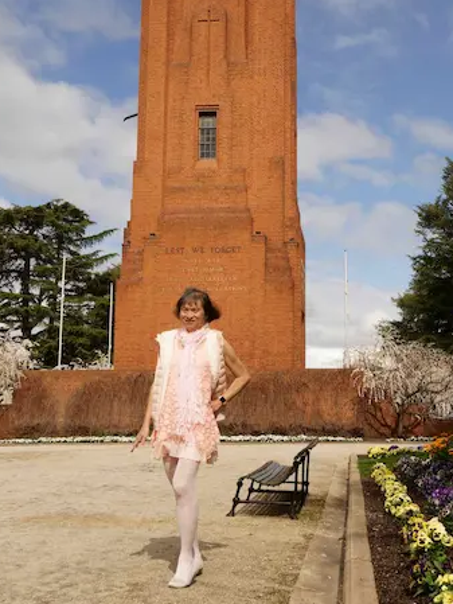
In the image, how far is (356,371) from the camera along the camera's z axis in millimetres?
29454

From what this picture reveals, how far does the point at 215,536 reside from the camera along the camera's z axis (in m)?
7.68

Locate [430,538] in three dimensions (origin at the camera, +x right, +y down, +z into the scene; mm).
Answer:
(1388, 1590, 5627)

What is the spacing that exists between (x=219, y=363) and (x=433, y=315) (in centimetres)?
3946

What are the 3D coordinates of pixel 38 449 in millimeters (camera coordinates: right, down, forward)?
(-5080, 3949, 22721)

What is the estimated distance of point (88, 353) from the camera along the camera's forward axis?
50.9 m

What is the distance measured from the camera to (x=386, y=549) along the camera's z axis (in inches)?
268

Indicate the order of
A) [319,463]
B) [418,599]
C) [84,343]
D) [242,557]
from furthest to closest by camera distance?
[84,343]
[319,463]
[242,557]
[418,599]

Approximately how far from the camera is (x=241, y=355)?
3074 centimetres

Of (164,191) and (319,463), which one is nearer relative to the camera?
(319,463)

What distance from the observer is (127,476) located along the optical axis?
1368cm

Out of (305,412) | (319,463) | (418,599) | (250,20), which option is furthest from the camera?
(250,20)

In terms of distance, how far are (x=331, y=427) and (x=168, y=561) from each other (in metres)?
23.2

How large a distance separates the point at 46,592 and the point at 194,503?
1060 mm

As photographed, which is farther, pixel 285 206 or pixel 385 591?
pixel 285 206

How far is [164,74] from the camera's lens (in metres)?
34.7

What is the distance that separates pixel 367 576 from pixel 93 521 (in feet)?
11.8

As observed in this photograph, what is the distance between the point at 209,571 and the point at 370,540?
1.90m

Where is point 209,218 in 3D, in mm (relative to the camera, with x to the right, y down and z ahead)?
(-710, -3406, 32764)

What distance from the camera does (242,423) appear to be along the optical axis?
2887cm

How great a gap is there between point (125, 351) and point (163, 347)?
26994 millimetres

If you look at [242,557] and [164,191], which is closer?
[242,557]

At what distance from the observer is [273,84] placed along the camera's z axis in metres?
34.1
